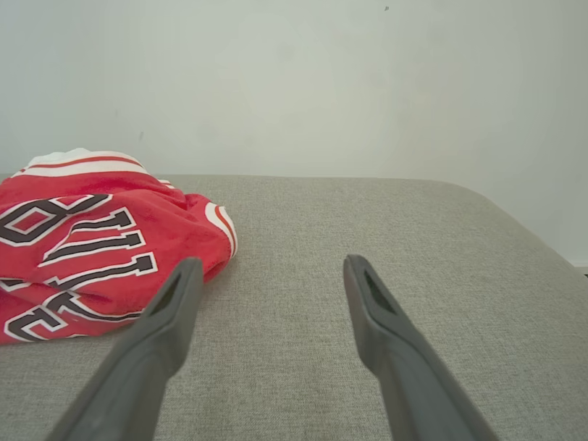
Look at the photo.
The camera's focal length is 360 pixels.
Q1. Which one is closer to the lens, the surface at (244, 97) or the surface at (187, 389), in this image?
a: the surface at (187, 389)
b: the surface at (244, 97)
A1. a

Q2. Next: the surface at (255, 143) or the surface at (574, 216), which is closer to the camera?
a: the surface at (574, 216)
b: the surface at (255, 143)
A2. b

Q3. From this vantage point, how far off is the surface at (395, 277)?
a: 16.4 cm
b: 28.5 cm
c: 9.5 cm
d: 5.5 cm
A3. b

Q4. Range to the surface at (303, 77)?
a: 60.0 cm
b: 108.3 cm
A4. a

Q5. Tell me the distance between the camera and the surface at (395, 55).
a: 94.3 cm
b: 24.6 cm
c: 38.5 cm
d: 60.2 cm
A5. d

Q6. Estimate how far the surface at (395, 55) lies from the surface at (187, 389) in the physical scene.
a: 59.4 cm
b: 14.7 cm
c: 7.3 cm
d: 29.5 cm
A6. a

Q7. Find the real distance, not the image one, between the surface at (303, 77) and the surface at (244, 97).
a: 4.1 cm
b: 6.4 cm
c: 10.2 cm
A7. c

